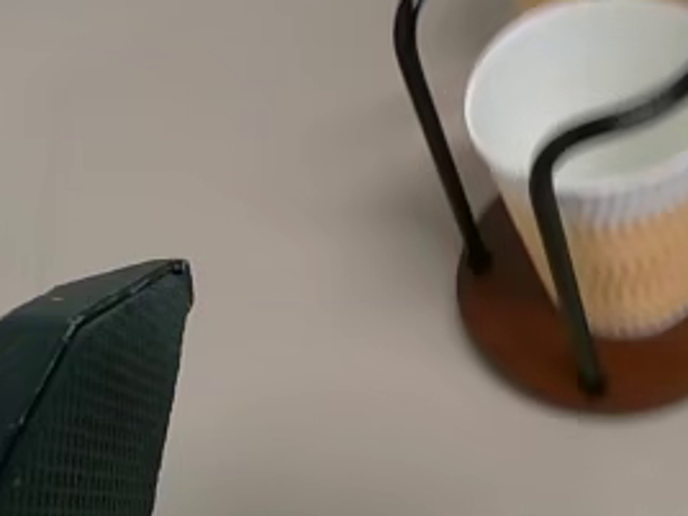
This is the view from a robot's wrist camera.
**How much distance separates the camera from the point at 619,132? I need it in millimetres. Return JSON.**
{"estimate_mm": 227}

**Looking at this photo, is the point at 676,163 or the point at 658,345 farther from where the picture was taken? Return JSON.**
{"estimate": "point at 658,345"}

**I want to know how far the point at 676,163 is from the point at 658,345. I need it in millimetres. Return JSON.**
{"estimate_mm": 83}

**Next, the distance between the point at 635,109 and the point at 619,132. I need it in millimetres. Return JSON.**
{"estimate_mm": 6}

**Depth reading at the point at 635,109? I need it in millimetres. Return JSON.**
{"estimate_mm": 225}

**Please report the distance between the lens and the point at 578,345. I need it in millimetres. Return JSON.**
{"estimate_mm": 285}

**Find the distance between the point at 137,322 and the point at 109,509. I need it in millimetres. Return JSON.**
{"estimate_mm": 16}

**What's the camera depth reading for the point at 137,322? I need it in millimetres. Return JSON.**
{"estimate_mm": 90}

